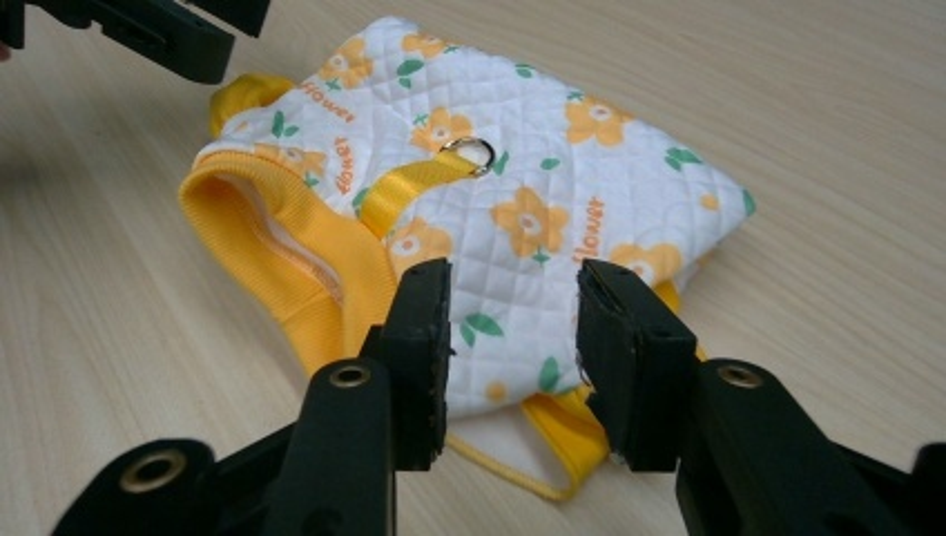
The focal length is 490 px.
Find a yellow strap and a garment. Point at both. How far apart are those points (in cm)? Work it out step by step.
Yellow strap: pixel (416, 177), depth ≈ 18.8 cm
Garment: pixel (596, 190), depth ≈ 19.0 cm
Gap in the image plane ≈ 7.1 cm
Depth gap = 19.0 - 18.8 = 0.2 cm
Straight-line distance = sqrt(gap in the image plane^2 + depth gap^2) = sqrt(7.1^2 + 0.2^2) = 7.1 cm
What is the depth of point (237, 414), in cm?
17.5
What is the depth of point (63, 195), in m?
0.240
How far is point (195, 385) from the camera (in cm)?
18.1
